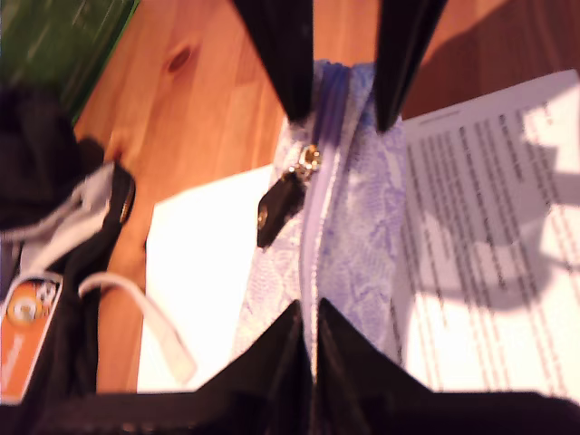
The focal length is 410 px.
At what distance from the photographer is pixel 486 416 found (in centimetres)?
5.3

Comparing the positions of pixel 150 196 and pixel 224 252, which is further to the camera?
pixel 150 196

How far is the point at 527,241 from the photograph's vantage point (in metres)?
0.206

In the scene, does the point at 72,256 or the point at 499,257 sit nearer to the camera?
the point at 499,257

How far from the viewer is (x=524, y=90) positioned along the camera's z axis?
0.762 ft

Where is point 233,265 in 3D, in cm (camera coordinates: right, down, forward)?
(-4.3, 3.0, 28.3)

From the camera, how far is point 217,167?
1.055 feet

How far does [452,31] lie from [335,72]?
0.162m

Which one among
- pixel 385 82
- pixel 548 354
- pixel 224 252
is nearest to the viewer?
pixel 385 82

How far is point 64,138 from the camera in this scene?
1.153ft

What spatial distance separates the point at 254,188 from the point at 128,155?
0.499ft

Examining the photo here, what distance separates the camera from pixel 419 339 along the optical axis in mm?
213

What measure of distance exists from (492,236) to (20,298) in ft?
1.161

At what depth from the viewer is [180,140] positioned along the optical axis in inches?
13.88

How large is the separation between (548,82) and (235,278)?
0.726 ft

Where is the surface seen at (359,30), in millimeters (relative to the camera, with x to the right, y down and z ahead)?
(46, -141, 303)

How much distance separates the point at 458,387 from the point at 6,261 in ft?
1.205

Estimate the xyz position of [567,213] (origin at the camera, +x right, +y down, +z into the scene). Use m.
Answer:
(0.133, -0.004, 0.202)

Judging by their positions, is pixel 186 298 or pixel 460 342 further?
pixel 186 298

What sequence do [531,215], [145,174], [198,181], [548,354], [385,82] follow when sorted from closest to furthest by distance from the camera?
[385,82], [548,354], [531,215], [198,181], [145,174]

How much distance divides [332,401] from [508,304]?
0.454 feet

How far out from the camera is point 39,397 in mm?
310

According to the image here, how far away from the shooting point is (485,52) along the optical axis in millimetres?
251
